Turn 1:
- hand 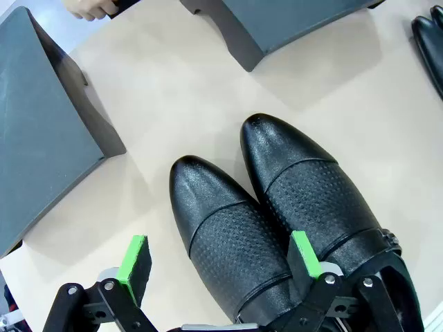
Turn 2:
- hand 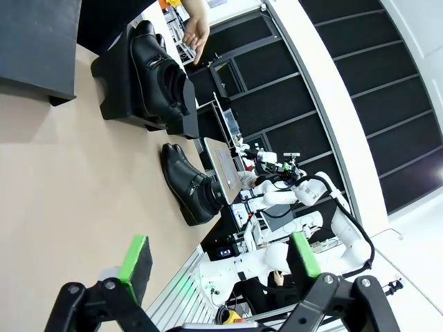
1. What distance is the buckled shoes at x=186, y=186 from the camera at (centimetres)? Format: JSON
{"estimate_cm": 73.0}
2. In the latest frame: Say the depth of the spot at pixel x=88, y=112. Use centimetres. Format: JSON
{"estimate_cm": 46.0}
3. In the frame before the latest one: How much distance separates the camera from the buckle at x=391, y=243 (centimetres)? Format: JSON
{"estimate_cm": 15.5}
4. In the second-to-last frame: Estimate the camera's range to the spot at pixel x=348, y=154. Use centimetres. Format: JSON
{"estimate_cm": 24.5}
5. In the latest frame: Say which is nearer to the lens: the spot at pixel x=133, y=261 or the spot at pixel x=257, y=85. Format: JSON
{"estimate": "spot at pixel x=133, y=261"}
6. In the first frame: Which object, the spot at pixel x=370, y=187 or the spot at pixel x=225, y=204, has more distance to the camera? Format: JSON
{"estimate": "spot at pixel x=370, y=187"}
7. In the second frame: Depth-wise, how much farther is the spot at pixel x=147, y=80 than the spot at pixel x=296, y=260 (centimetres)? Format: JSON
{"estimate_cm": 38.9}
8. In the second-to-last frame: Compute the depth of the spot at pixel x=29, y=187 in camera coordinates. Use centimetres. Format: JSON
{"estimate_cm": 20.1}
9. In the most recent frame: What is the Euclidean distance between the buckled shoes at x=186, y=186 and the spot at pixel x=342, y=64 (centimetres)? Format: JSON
{"estimate_cm": 469.4}
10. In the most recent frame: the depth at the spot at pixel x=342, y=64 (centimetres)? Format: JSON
{"estimate_cm": 414.7}
